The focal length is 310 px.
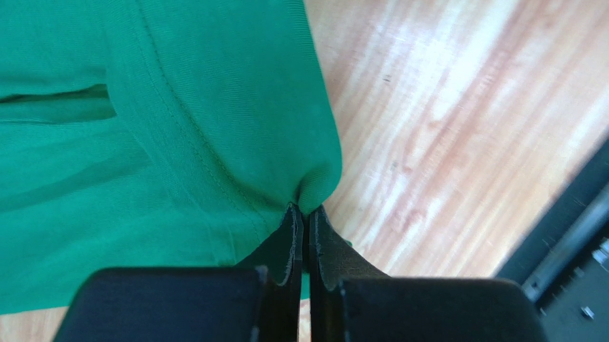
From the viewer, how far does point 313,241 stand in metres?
0.098

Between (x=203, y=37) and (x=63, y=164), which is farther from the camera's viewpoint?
(x=63, y=164)

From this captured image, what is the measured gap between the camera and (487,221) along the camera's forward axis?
16.0 centimetres

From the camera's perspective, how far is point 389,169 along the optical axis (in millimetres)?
154

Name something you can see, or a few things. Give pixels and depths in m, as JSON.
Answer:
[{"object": "green hem", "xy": [315, 178], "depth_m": 0.146}]

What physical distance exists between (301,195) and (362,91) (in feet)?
0.182

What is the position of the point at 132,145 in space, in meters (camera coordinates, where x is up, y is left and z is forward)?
(0.014, 0.086, 0.150)

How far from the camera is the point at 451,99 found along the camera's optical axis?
0.463ft

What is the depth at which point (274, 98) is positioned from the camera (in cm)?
14.0

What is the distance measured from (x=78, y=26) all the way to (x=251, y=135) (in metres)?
0.088

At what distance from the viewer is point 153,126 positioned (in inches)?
5.62

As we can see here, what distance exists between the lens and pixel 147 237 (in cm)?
16.6

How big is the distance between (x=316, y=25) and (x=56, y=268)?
19.2 cm

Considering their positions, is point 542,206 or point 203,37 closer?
point 203,37

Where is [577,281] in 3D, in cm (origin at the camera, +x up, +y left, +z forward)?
(-5.9, -14.8, 16.8)

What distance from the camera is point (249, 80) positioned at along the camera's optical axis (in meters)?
0.138

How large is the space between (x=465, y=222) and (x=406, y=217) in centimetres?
3.1
